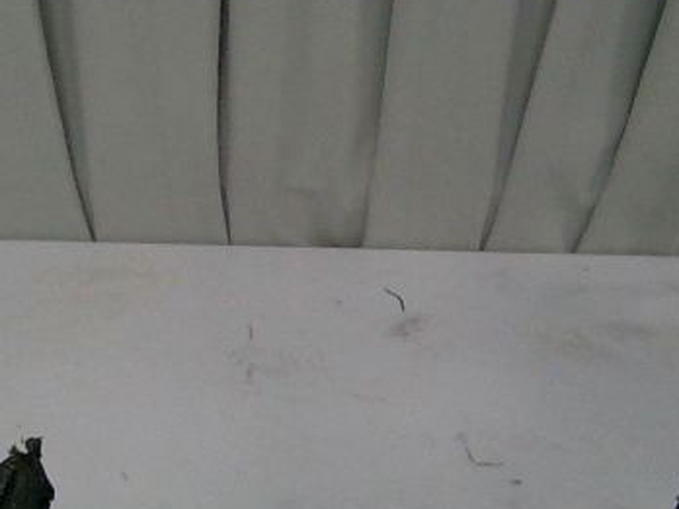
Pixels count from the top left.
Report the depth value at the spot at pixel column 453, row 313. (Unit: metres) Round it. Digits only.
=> 0.63
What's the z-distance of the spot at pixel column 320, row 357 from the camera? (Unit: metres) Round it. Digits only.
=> 0.56
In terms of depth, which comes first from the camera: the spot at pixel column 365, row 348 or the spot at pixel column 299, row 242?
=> spot at pixel column 365, row 348
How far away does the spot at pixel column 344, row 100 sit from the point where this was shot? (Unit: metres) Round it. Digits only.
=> 0.62
